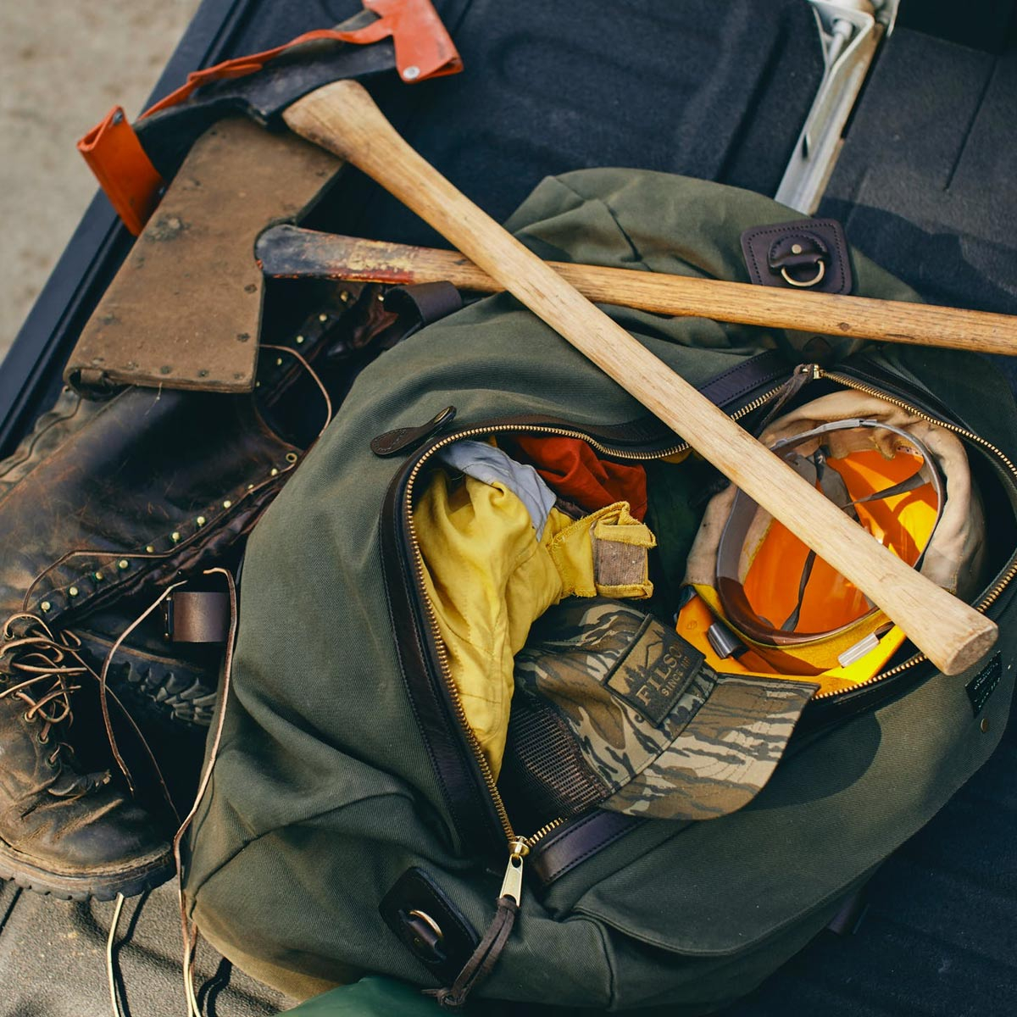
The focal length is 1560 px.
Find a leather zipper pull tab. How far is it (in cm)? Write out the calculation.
Pixel: (491, 936)
Endpoints: (452, 1008), (528, 845)
Size in pixels = √((528 − 452)² + (1008 − 845)²) = 180 px
True size ≈ 12.9 cm
Distance = focal length × true size ÷ size in pixels = 1560 × 12.9 ÷ 180 = 111.8 cm
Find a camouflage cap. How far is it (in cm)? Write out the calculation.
Pixel: (646, 717)
Endpoints: (518, 675), (777, 759)
Size in pixels = √((777 − 518)² + (759 − 675)²) = 272 px
True size ≈ 20.7 cm
Distance = focal length × true size ÷ size in pixels = 1560 × 20.7 ÷ 272 = 118.7 cm
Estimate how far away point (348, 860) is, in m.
1.157
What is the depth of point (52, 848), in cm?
124.4
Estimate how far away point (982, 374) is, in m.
1.284
